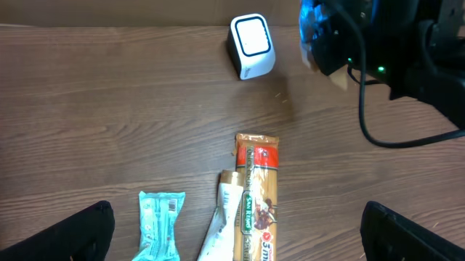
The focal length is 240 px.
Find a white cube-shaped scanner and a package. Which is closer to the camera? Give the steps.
White cube-shaped scanner: at (251, 49), depth ≈ 53.0 cm
Package: at (256, 229), depth ≈ 44.8 cm
Depths: 44.8 < 53.0
Closer: package
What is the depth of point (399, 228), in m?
0.071
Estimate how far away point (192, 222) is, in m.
0.463
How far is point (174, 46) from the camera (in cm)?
57.8
